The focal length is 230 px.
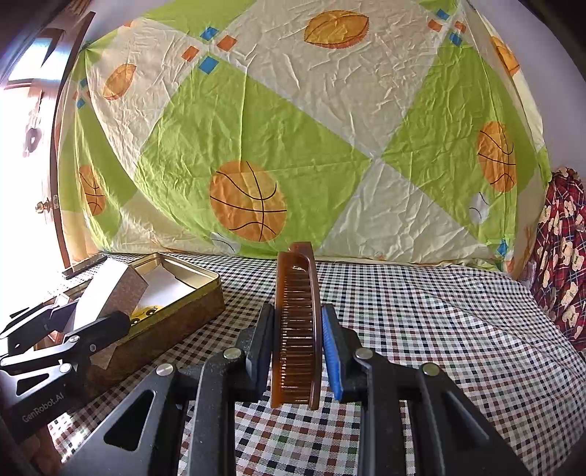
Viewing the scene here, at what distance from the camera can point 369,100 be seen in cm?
32.2

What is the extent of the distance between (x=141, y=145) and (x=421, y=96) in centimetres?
60.2

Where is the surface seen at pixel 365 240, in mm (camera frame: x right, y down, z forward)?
(132, -22, 414)

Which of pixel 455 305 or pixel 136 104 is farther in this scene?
pixel 136 104

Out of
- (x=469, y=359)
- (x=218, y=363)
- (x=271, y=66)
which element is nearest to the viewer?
(x=218, y=363)

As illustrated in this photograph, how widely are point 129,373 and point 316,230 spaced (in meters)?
0.373

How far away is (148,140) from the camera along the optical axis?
1.248 ft

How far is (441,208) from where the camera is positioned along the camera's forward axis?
36.6 centimetres

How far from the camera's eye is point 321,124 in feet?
1.144

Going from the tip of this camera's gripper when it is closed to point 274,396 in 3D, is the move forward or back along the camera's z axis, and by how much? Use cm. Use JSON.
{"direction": "back", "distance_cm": 3.5}

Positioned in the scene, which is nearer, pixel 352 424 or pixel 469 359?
pixel 352 424

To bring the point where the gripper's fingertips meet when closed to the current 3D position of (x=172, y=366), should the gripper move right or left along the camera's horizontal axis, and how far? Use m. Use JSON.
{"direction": "left", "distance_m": 0.046}

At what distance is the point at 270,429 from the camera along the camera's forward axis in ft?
0.452

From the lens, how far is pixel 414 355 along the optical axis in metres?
0.205

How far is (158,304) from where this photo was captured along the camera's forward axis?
0.963 ft

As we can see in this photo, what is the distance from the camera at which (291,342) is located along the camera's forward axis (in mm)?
106

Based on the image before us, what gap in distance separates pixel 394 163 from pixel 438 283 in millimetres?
230

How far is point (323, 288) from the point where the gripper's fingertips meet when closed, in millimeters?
234

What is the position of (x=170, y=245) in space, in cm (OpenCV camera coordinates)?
(-31.2, -1.7, 49.8)

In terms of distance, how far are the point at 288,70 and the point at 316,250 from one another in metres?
0.358

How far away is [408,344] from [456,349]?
0.065 m

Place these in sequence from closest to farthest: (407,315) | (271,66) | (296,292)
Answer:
(296,292) → (407,315) → (271,66)

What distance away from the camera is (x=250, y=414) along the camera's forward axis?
15.1 cm

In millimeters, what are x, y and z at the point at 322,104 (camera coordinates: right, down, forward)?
(48, -261, 336)

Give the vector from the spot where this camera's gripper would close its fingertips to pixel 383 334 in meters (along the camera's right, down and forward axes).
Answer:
(0.105, 0.063, 0.115)

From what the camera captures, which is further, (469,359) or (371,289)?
(371,289)

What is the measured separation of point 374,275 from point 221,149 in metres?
0.369
